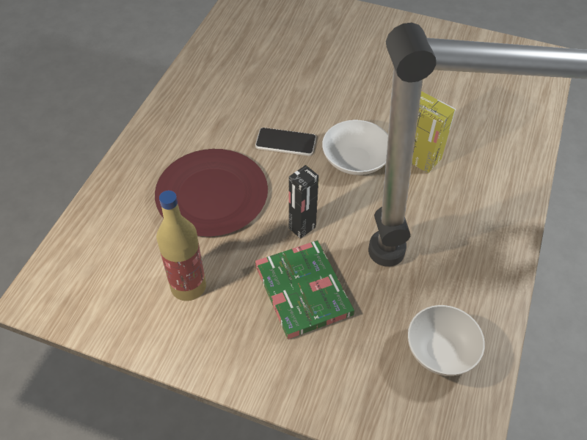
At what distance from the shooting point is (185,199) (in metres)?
1.542

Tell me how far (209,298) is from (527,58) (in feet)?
2.525

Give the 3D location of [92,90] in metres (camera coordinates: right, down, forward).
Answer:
(-0.837, -0.538, 2.757)

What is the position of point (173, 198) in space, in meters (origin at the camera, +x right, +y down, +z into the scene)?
(-0.211, -0.038, 1.165)

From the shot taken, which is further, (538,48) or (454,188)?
(454,188)

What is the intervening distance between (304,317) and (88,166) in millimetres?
1469

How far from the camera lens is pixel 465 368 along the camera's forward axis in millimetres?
1274

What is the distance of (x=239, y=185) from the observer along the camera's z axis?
1568 mm

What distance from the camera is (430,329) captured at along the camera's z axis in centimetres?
134.1

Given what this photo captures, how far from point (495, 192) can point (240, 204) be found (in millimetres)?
602

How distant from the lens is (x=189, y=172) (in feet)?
5.207

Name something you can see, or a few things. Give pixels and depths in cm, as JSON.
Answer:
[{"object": "bottle", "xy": [180, 251], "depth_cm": 123.8}, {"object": "bowl", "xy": [445, 340], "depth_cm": 133.2}]

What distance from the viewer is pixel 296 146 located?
1.639 metres

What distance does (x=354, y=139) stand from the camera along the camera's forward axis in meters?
1.651

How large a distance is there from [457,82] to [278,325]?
0.875 metres

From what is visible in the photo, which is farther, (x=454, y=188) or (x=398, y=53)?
(x=454, y=188)

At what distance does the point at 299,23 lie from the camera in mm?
1942
